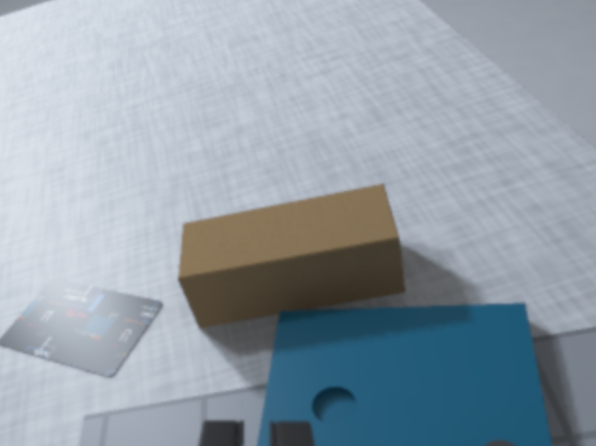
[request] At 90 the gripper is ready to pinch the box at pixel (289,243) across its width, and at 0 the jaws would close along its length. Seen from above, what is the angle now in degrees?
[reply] approx. 2 deg
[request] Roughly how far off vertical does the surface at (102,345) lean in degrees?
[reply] approx. 90 deg
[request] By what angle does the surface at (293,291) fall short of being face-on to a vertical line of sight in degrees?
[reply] approx. 90 deg
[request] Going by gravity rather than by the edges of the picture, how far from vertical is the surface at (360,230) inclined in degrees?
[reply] approx. 90 deg
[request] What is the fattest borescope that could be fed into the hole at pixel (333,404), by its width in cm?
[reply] approx. 2 centimetres
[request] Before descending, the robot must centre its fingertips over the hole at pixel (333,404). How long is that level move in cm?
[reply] approx. 8 centimetres
